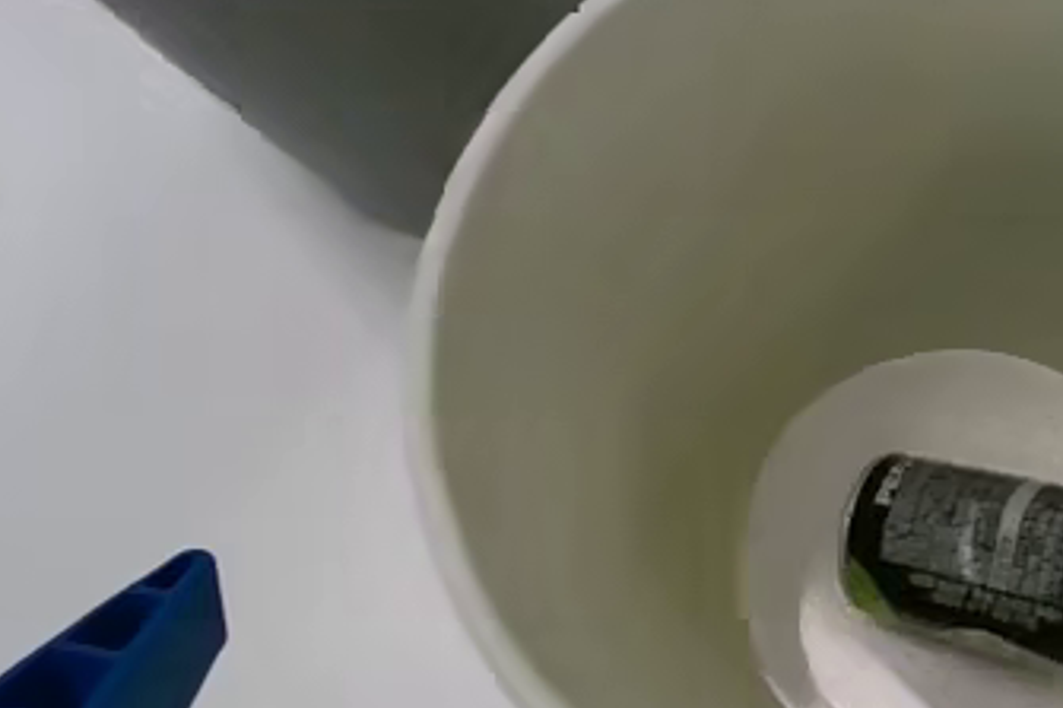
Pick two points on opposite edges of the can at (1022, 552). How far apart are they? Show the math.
Real span ≈ 4.6 cm
Endpoints: (998, 639), (1042, 483)
Apparent span = sqrt((1042 - 998)^2 + (639 - 483)^2) = 162 px
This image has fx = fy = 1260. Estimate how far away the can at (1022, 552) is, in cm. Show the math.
Distance = focal length * real span / apparent span = 1260 * 4.6 / 162 = 35.8 cm
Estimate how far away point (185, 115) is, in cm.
58.6
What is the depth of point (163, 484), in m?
0.493
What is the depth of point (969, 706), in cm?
38.4
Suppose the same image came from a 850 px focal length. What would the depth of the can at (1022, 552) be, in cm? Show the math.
Distance = focal length * real span / apparent span = 850 * 4.6 / 162 = 24.1 cm
